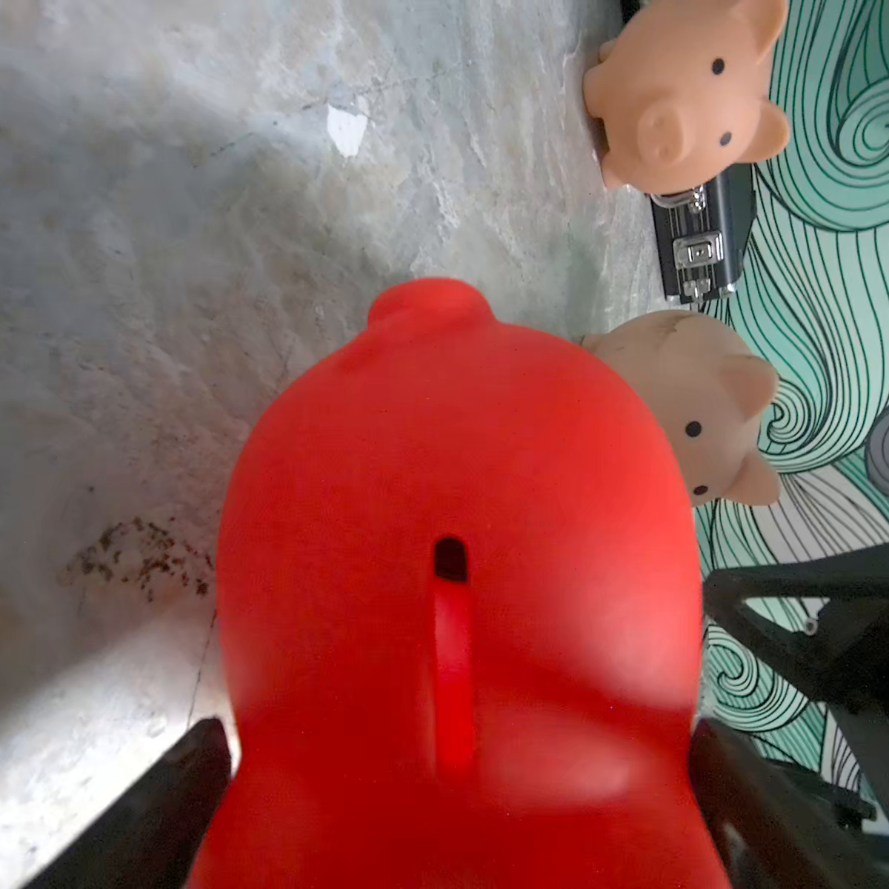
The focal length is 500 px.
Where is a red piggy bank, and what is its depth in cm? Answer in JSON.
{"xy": [479, 529], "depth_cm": 7.9}
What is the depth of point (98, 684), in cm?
10.9
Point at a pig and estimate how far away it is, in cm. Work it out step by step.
Position in the image: (707, 387)
Opposite edges: (648, 314), (777, 499)
Size in the image = √((777 − 648)² + (499 − 314)²) = 226 px
Real size ≈ 12.1 cm
Depth = focal length × real size / size in the image = 500 × 12.1 / 226 = 26.8 cm
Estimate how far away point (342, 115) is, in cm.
16.5
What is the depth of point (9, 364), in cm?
9.7
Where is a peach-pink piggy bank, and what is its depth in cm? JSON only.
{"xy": [677, 84], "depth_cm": 29.1}
